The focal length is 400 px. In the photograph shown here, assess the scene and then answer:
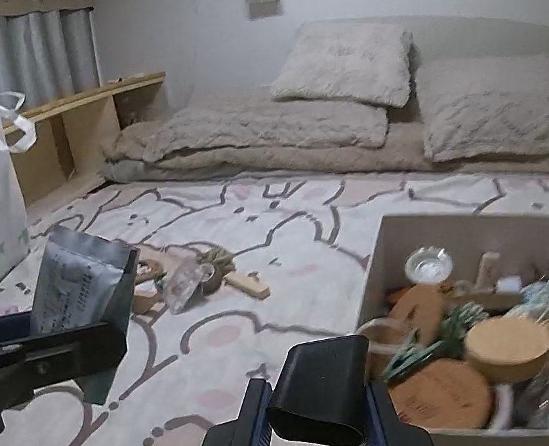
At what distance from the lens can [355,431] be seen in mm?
94

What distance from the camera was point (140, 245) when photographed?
2.543 ft

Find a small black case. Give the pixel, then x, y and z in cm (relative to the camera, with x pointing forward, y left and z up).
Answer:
(321, 389), at (10.2, -1.2, -4.5)

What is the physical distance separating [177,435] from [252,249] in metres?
0.383

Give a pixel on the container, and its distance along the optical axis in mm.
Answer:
(485, 239), 413 mm

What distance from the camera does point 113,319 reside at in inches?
5.80

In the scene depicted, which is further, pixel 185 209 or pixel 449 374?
pixel 185 209

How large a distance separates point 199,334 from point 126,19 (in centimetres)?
146.5

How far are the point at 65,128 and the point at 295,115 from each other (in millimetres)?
845

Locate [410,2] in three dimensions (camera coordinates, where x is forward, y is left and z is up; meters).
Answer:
(1.142, -0.414, 0.743)

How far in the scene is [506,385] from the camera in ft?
0.712

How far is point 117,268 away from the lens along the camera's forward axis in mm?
148

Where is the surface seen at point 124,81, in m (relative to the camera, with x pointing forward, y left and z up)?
(1.281, 0.519, 0.503)

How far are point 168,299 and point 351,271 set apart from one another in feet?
0.865

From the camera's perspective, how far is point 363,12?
3.946ft

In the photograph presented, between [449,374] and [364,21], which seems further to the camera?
[364,21]

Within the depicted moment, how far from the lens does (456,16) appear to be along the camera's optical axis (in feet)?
3.648

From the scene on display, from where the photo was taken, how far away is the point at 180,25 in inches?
55.06
